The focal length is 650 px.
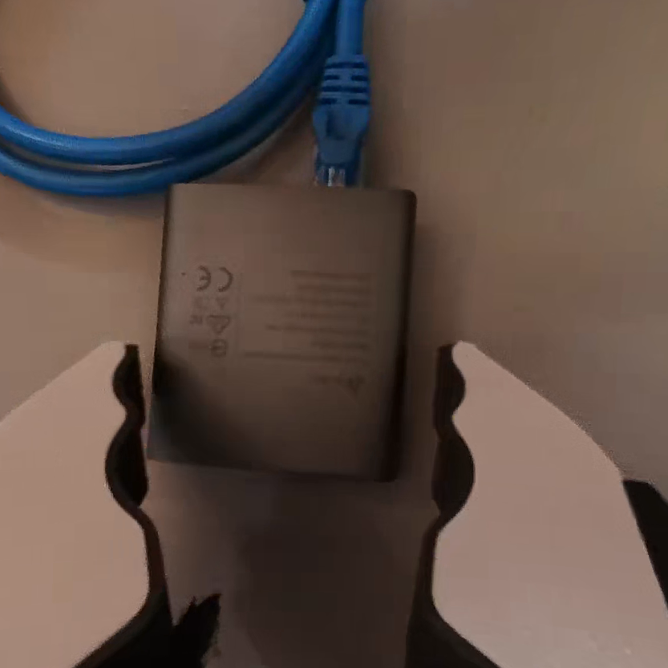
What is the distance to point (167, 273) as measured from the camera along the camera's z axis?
0.134 meters

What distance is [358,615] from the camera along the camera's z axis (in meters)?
0.140

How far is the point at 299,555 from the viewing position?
0.143 meters

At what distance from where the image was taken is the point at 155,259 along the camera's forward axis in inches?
6.13

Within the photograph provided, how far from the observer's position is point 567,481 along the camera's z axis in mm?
92

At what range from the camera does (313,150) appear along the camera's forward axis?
0.157 m

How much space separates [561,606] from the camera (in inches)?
2.84

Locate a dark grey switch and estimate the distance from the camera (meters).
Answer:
(286, 273), 0.133 meters

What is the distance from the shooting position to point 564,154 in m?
0.154
